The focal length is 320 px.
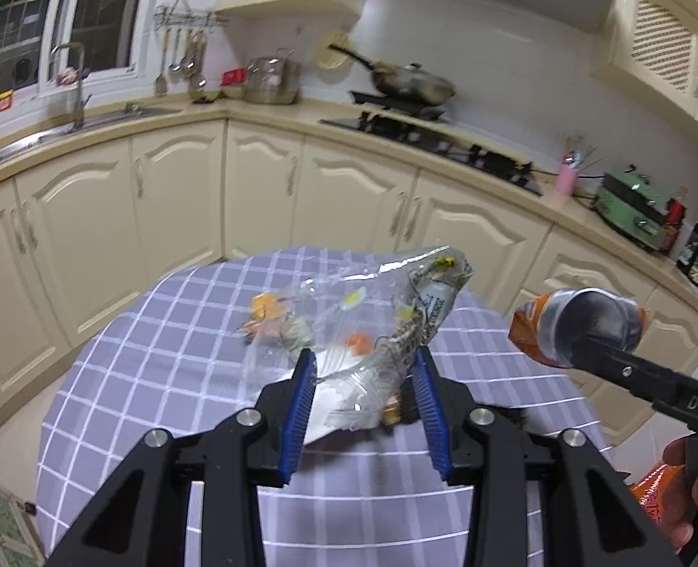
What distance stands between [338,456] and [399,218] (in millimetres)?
805

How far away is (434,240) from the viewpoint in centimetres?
91.4

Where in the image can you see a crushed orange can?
(529, 333)

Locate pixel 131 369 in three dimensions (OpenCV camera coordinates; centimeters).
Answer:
(-20.2, 8.0, 23.5)

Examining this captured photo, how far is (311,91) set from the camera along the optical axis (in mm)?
1442

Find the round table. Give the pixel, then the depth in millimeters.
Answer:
(165, 345), 269 millimeters

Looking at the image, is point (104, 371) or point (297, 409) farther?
point (104, 371)

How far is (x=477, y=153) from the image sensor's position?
3.286ft

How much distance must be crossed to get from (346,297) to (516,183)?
2.917 feet

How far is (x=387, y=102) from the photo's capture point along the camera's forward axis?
0.92m

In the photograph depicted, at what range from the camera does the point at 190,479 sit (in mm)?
64

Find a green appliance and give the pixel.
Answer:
(638,206)

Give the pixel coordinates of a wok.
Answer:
(412, 83)

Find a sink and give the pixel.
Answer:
[78, 124]

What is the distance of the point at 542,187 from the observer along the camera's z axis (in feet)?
2.91

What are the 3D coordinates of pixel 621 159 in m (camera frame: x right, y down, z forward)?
(1.126, -0.515, 0.872)

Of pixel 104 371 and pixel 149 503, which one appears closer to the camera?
pixel 149 503

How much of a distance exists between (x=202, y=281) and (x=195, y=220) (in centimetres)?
99.7

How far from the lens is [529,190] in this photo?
78.0cm

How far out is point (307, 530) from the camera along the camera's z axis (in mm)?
166

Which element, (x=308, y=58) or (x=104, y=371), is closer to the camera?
(x=104, y=371)

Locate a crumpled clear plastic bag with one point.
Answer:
[386, 314]

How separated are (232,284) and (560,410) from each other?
1.345ft
